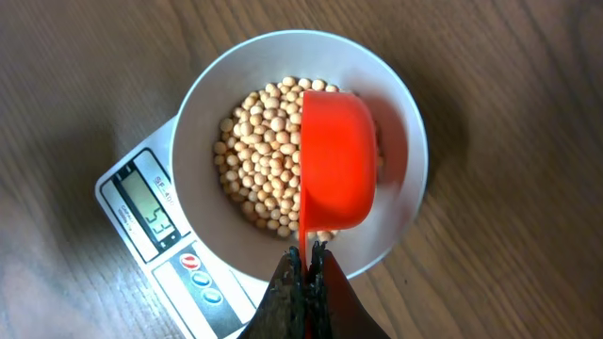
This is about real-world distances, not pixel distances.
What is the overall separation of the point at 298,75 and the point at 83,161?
192 mm

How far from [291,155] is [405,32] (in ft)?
0.419

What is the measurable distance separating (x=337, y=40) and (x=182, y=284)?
19.1 cm

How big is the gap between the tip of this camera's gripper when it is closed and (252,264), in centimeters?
6.1

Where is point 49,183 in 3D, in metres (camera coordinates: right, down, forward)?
(-0.203, 0.013, 0.246)

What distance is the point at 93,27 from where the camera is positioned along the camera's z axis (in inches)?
9.53

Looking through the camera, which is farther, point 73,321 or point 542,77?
point 73,321

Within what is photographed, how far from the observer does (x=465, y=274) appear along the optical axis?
0.700ft

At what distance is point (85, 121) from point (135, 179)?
0.242 ft

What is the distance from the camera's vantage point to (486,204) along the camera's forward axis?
0.212 meters

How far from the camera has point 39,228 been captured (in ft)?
0.811

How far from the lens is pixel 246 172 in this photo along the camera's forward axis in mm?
176

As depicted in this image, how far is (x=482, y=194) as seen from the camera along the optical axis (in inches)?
8.34

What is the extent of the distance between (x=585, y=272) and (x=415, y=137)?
0.178 m

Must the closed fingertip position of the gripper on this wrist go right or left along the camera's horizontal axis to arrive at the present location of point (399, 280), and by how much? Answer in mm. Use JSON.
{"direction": "right", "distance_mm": 73}

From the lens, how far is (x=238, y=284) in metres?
0.208

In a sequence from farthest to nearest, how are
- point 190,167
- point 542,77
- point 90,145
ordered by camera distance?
1. point 90,145
2. point 542,77
3. point 190,167

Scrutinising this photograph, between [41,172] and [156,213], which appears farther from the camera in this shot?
[41,172]

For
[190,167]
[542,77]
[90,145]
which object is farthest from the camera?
[90,145]

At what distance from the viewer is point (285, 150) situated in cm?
17.3

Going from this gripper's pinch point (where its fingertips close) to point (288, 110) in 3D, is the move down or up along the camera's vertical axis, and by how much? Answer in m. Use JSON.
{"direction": "up", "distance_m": 0.067}

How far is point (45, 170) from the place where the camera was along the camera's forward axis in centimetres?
24.6

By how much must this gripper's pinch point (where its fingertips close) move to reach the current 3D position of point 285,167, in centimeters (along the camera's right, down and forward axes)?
(-0.7, -3.5, 8.0)

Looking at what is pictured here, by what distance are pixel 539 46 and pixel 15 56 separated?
40.0cm

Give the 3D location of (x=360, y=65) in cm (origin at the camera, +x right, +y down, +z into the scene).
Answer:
(2.9, -4.9, 14.5)

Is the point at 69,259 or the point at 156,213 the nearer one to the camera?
the point at 156,213

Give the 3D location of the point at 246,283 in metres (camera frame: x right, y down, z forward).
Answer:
(-0.035, 0.079, 0.207)
